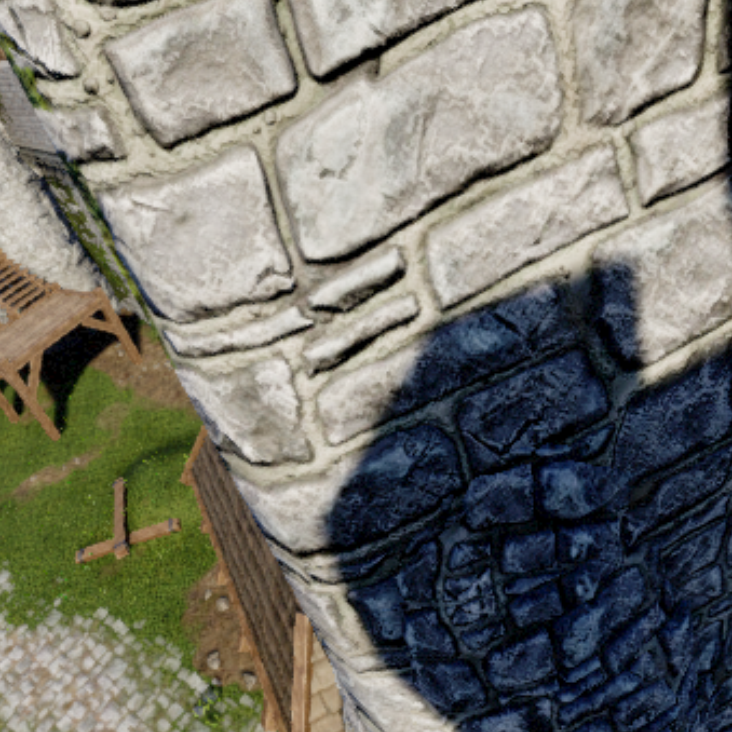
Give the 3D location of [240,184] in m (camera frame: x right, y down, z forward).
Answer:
(-0.44, -0.62, 2.36)

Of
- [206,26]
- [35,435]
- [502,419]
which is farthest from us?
[35,435]

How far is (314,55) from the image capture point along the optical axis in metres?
2.29

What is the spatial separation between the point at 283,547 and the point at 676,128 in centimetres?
257

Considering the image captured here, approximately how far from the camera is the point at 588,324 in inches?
132

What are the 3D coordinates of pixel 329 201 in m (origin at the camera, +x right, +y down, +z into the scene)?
(-0.15, -0.59, 2.53)

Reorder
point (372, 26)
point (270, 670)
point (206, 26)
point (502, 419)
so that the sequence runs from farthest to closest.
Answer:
1. point (270, 670)
2. point (502, 419)
3. point (372, 26)
4. point (206, 26)

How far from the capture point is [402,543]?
3.48 meters

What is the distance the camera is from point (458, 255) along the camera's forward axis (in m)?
2.87

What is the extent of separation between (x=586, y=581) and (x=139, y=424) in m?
19.3

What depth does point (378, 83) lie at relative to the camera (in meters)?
2.43

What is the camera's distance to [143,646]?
14361mm

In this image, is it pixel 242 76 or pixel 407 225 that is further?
pixel 407 225

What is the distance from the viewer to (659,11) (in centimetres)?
278

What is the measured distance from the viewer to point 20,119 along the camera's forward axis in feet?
69.3

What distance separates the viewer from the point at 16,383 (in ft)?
66.0

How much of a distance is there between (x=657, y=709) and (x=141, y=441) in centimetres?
1827

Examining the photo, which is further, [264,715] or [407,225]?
[264,715]

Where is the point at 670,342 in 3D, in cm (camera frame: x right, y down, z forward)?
(147, -11, 362)

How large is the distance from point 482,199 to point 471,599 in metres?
2.10

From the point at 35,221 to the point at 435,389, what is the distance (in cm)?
2491

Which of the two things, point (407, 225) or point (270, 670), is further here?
point (270, 670)

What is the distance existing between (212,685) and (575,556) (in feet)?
37.8
